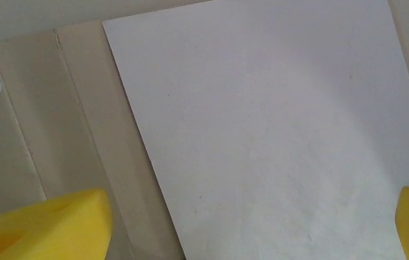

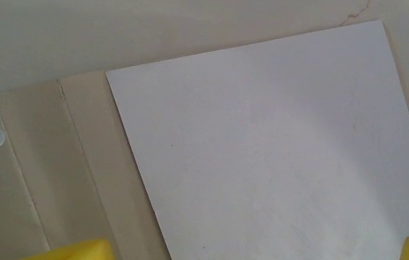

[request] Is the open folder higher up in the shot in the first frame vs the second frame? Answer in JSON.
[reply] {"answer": "yes"}
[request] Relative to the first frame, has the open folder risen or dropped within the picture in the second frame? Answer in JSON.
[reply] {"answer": "dropped"}
